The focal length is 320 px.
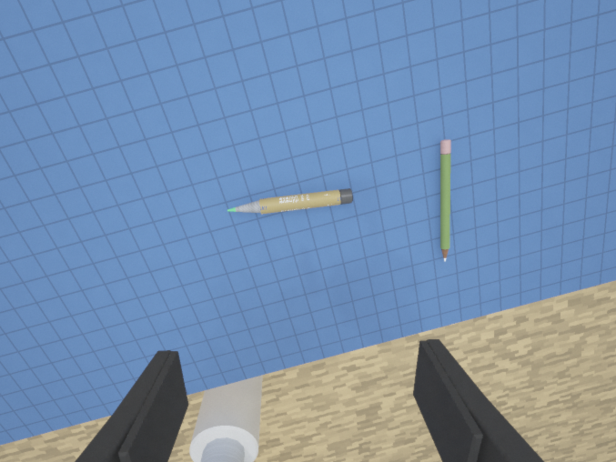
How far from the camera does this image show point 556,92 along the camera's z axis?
1.050ft

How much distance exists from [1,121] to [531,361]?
175.6 cm

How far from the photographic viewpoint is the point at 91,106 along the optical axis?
285 millimetres

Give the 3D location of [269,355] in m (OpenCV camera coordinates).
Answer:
(-0.048, 0.155, 0.392)

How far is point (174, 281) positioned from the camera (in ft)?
1.140

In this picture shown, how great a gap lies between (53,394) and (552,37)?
668mm

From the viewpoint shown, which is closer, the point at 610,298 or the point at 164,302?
the point at 164,302

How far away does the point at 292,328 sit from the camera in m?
0.382

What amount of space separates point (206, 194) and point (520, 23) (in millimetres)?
337

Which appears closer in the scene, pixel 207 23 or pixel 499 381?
pixel 207 23

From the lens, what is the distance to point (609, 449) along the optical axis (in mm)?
1598

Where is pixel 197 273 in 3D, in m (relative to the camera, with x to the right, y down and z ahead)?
(-0.122, 0.047, 0.347)

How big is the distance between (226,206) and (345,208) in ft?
0.410

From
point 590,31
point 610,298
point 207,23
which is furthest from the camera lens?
point 610,298

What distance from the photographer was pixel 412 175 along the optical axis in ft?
1.095

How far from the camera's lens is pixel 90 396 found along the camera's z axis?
0.387m

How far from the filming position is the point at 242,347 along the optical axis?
1.261 feet
